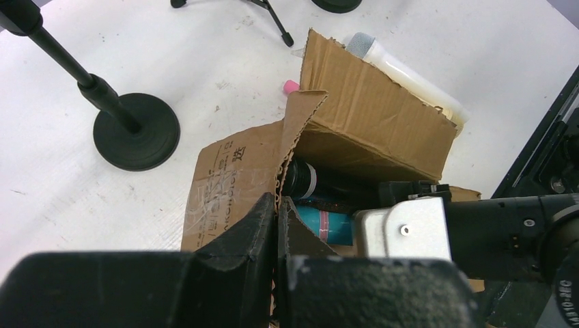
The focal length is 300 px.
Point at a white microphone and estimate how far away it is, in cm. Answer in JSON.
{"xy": [364, 47], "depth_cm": 45.4}
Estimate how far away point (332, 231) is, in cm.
30.4
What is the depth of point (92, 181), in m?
0.39
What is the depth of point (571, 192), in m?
0.52
